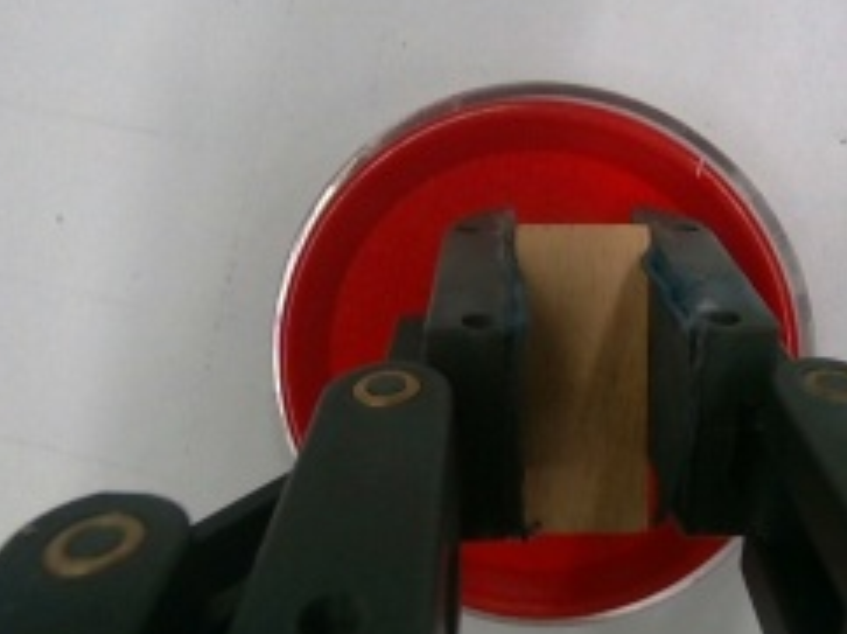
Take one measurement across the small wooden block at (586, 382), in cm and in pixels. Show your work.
Real size ≈ 3.9 cm
Edges: (582, 224), (590, 532)
Size in the image = √((590 − 582)² + (532 − 224)²) = 308 px
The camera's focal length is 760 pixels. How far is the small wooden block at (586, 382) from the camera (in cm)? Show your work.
Depth = focal length × real size ÷ size in the image = 760 × 3.9 ÷ 308 = 9.6 cm
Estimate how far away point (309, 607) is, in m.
0.049
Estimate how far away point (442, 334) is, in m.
0.073
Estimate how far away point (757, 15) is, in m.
0.114
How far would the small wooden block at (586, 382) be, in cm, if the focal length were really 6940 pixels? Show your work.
Depth = focal length × real size ÷ size in the image = 6940 × 3.9 ÷ 308 = 87.9 cm
